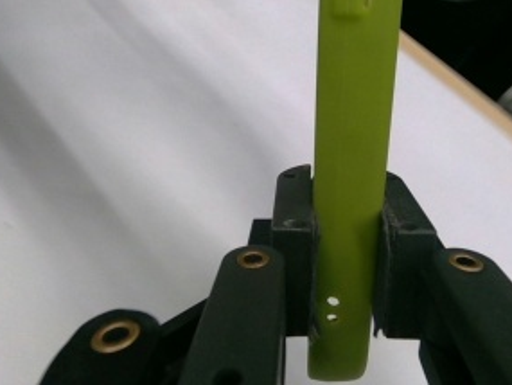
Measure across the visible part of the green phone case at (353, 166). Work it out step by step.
Actual span ~ 1.4 cm
Edges: (314, 165), (386, 167)
Apparent span = sqrt((386 - 314)**2 + (167 - 165)**2) = 72 px
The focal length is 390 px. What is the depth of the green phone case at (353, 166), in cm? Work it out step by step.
Distance = focal length * actual span / apparent span = 390 * 1.4 / 72 = 7.6 cm
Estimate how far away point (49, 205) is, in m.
0.167
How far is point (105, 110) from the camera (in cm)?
21.1
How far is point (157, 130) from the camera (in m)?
0.215
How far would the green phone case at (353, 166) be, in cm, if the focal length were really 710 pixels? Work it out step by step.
Distance = focal length * actual span / apparent span = 710 * 1.4 / 72 = 13.8 cm
